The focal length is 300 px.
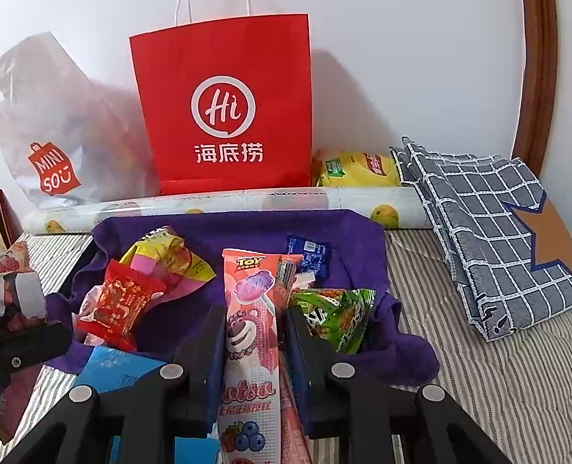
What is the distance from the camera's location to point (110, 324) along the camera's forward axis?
0.206 meters

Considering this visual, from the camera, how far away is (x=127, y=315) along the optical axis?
21.3 cm

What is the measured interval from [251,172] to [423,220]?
0.810 feet

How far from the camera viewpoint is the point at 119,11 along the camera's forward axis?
0.355 meters

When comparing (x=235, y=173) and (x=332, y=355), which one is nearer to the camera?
(x=332, y=355)

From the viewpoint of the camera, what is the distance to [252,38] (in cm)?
29.9

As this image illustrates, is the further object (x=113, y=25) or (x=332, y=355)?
(x=113, y=25)

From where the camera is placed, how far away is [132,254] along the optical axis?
10.56 inches

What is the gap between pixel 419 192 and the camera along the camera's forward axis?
15.28 inches

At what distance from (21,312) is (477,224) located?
45.0 cm

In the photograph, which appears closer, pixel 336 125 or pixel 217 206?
pixel 217 206

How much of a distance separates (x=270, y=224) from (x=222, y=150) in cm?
12.3

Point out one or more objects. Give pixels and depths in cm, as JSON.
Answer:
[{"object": "yellow chip bag", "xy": [358, 166], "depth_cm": 45.4}, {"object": "long pink Lotso snack pack", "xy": [252, 367], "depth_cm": 9.3}, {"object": "folded checked cloth", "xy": [495, 231], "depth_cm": 33.5}, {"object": "patterned roll", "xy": [240, 200], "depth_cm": 37.7}]

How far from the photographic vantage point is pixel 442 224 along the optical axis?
344mm

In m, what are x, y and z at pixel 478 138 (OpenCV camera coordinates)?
(0.387, -0.186, 0.491)

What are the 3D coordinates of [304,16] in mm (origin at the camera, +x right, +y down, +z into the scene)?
(27, -244, 277)

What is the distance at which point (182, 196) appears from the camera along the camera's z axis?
0.384m

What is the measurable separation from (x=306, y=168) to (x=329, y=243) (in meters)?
0.114
